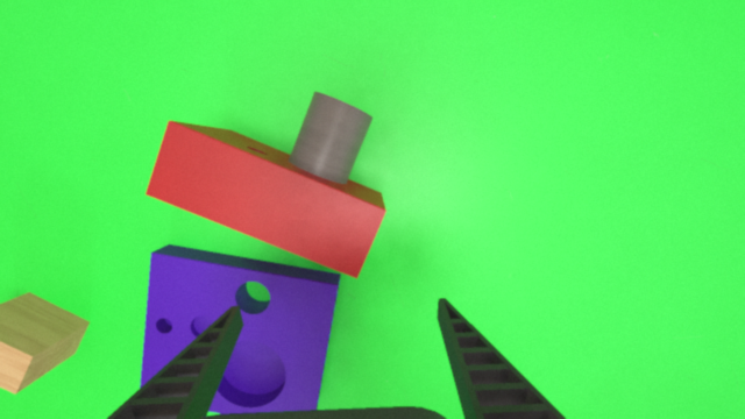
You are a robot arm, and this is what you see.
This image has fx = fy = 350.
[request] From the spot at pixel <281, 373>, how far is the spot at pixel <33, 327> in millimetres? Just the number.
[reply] 142
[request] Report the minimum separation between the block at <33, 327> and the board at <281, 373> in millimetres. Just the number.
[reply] 45
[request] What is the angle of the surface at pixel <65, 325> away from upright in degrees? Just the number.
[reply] 0
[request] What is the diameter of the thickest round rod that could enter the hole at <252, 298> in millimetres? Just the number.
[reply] 20
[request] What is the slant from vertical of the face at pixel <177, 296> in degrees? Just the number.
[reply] 90
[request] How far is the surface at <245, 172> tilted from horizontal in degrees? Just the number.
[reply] 0
